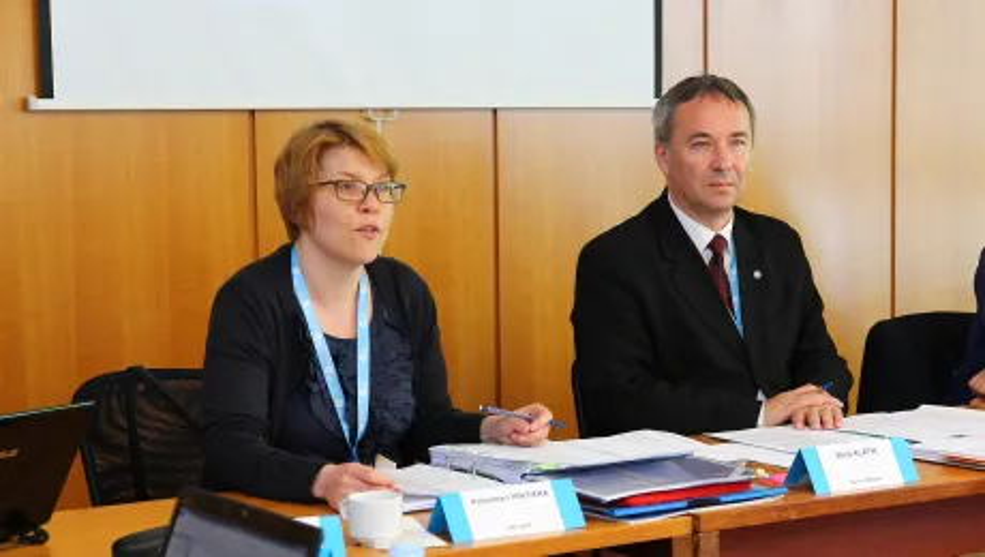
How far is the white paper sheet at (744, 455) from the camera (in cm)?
480.6
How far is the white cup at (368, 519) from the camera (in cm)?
373.2
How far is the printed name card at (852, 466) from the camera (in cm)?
445.8
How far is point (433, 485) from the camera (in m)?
4.279
